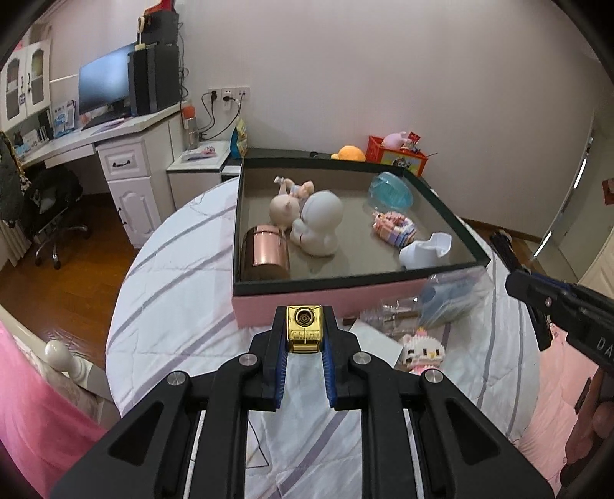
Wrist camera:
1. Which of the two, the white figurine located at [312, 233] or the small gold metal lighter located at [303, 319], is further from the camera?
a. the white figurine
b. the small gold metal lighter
a
